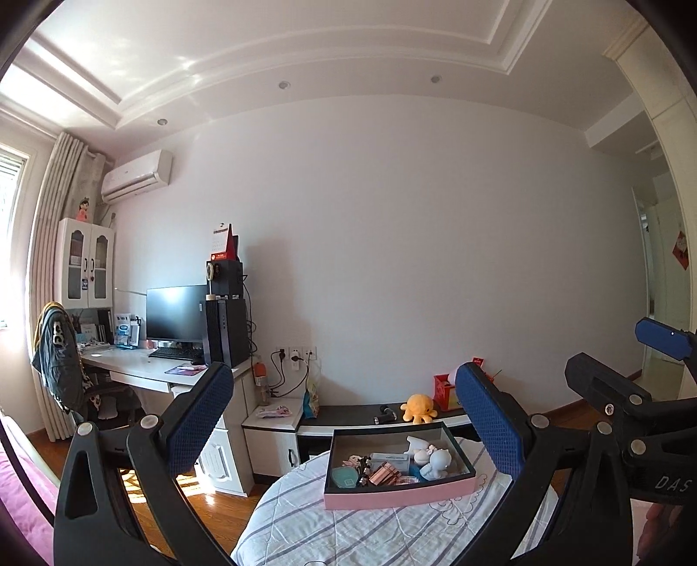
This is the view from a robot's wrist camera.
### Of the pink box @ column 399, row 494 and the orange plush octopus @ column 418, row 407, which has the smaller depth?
The pink box.

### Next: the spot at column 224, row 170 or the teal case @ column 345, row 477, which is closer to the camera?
The teal case @ column 345, row 477.

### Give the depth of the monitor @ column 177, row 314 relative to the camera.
About 5.0 ft.

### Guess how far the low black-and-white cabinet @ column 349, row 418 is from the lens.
About 4.6 ft.

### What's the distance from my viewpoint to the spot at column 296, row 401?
About 5.0 ft.

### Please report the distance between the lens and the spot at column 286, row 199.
About 5.5 ft.

